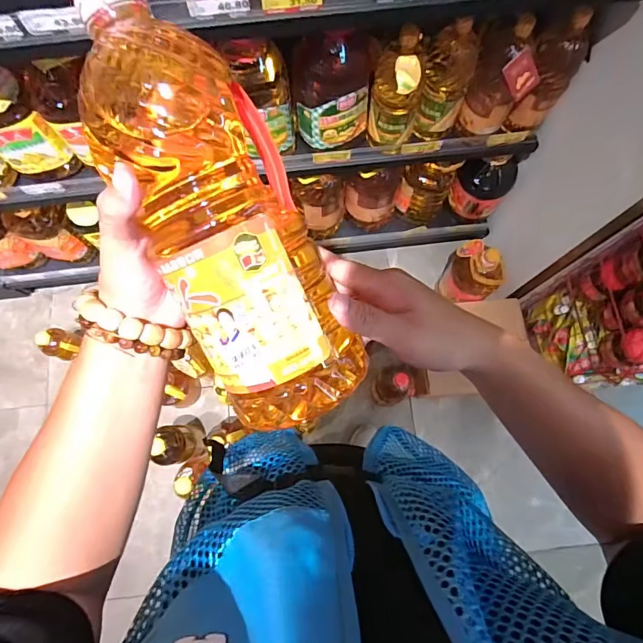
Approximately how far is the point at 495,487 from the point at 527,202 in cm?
89.2

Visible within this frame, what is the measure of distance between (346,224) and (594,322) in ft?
2.46

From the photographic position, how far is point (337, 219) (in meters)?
1.34

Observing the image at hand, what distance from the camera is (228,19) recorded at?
67.2cm

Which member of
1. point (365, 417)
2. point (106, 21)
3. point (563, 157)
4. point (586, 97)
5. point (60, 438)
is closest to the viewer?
point (106, 21)

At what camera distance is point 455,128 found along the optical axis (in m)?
1.06

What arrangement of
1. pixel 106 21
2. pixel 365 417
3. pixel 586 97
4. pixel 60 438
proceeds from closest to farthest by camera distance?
pixel 106 21 → pixel 60 438 → pixel 586 97 → pixel 365 417

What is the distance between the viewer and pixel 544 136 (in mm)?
1072

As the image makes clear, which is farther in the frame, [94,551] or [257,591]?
[94,551]

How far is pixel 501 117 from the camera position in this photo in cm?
100.8

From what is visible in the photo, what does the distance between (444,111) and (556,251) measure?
475 millimetres

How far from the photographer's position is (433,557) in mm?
251

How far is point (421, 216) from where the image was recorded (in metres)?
1.41

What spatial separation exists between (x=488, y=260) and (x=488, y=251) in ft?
0.08

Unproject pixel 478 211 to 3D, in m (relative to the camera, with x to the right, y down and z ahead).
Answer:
(0.477, -0.334, 1.296)

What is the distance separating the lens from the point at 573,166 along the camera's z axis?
3.291 ft

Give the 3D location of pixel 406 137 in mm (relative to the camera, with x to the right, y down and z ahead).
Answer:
(205, -446, 1033)

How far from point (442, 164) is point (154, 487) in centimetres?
117.7

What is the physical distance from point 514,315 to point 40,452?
136.4 centimetres

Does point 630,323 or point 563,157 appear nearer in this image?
point 630,323

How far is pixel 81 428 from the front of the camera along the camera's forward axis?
30.8 centimetres

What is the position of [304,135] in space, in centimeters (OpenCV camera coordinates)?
(-3.9, -43.7, 100.7)

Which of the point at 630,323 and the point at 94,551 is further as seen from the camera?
the point at 630,323
